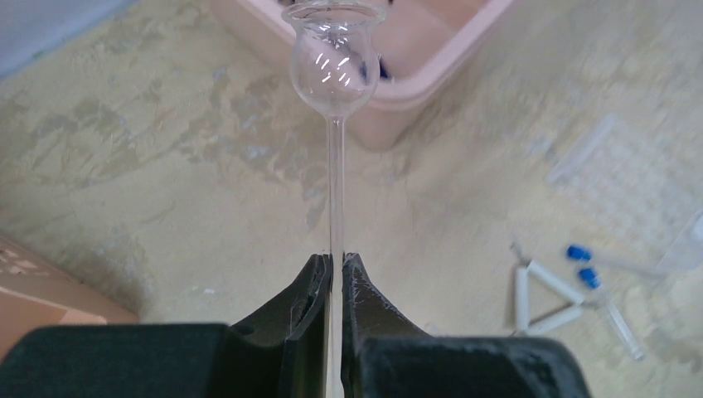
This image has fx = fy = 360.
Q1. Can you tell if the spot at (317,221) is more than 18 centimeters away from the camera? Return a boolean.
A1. True

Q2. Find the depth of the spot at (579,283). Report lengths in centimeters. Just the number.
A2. 32.2

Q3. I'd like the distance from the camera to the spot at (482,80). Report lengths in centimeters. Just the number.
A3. 37.8

